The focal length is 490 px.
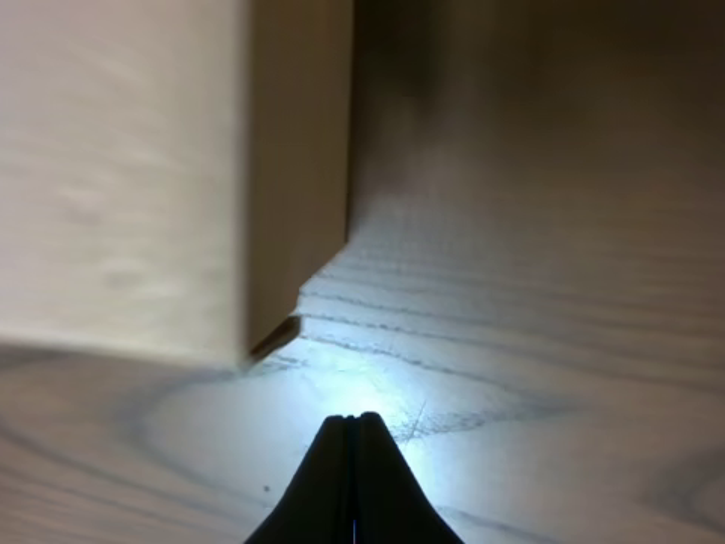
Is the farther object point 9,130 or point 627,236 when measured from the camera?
point 627,236

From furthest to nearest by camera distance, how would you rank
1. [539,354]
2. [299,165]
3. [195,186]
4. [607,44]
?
1. [539,354]
2. [607,44]
3. [299,165]
4. [195,186]

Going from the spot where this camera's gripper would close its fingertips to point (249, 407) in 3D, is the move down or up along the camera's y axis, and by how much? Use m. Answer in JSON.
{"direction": "down", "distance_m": 0.025}

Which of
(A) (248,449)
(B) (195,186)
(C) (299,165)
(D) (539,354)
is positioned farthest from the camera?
(A) (248,449)

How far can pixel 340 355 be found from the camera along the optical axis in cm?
20.3

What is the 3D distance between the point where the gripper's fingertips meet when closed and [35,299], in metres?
0.071

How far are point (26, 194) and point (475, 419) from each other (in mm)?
171

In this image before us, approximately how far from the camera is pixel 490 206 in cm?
18.0

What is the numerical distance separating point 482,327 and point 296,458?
0.332ft

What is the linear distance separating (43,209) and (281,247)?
47mm

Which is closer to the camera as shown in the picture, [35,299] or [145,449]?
[35,299]

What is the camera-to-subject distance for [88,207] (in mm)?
93

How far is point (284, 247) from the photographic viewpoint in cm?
11.1

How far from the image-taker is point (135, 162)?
3.53 inches

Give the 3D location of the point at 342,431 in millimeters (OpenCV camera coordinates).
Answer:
(-4, 27, 84)

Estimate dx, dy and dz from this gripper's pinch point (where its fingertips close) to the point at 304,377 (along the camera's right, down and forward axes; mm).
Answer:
(-23, 10, 113)

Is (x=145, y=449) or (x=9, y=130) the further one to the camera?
(x=145, y=449)

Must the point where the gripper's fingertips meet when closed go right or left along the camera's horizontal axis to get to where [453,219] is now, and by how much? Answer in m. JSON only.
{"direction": "right", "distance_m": 0.036}

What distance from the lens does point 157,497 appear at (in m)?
0.235

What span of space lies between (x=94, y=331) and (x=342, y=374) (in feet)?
0.396

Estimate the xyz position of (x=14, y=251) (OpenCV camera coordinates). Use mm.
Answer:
(-70, -4, 96)

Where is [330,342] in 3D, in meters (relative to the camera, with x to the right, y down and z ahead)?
(-0.013, 0.029, 0.203)

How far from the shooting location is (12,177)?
9.4 cm

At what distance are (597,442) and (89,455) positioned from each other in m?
0.231

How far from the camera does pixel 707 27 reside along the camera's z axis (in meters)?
0.157

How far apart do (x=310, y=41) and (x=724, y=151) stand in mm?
142

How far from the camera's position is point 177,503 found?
23.4 centimetres
